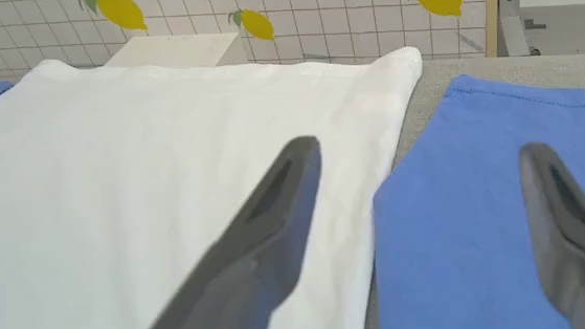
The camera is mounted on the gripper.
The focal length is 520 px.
### Estimate how far the point at (x=254, y=18) lies from the sleeve seen at (x=485, y=233) in the physical scene. Measure in centimeters. Number only.
78.6

### If I'm looking through this camera, how far away is the point at (x=535, y=40) in centimeters? Number only.
99.6

### Please report the distance between the lens and the point at (x=581, y=275). Measure in centimeters. Number only.
7.4

### does the sleeve seen at (x=485, y=233) exceed 15 centimetres in distance from the camera
(Y/N)
Y

### Distance from the point at (x=581, y=275) to the point at (x=316, y=327) in centimeters? Number only.
16.6

